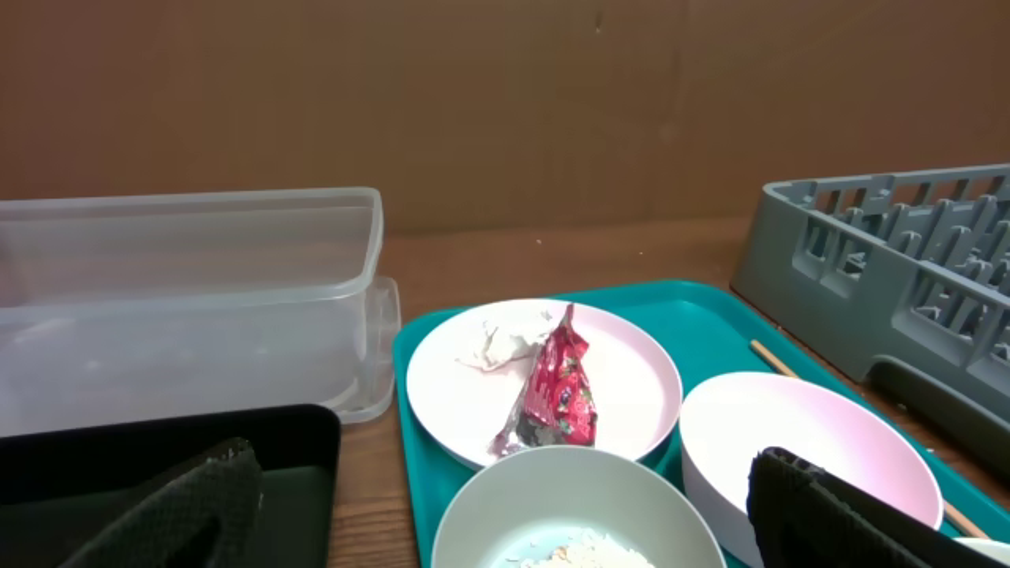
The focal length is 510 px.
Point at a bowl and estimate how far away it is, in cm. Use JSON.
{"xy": [562, 489], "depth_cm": 26.5}
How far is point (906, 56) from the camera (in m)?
0.623
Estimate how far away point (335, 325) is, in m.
0.297
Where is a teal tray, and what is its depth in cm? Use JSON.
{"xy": [699, 322], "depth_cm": 45.2}
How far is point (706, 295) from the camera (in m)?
0.474
